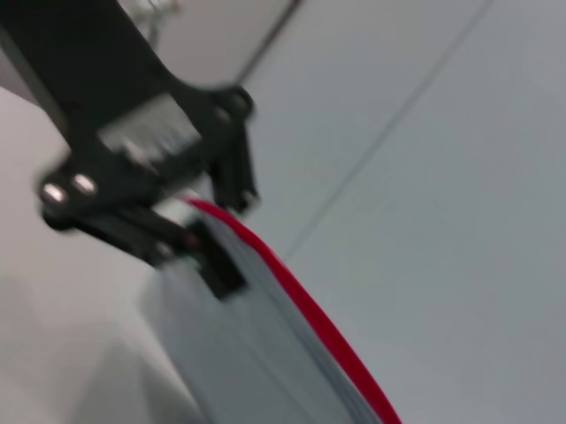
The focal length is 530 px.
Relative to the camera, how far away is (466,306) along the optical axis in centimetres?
52.5

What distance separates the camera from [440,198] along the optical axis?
0.56 m

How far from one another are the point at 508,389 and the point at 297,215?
0.30 m

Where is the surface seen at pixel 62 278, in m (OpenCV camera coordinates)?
(-0.148, 0.043, 0.353)

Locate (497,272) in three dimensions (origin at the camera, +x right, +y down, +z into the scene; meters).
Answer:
(0.199, 0.057, 0.516)

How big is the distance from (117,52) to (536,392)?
45.9cm

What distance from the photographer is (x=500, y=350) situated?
0.50 m

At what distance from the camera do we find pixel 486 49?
0.57 metres

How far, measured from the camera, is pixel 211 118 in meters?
0.16

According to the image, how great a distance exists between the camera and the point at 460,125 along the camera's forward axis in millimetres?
569

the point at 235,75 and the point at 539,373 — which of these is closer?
the point at 539,373

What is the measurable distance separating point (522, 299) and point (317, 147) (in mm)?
296

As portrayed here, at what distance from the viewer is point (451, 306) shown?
0.53m

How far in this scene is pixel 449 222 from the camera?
0.55 metres

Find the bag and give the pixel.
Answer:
(257, 372)

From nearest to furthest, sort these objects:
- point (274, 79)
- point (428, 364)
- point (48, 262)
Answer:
point (48, 262) < point (428, 364) < point (274, 79)

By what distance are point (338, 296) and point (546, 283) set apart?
0.705 ft

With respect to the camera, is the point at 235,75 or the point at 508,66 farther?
the point at 235,75
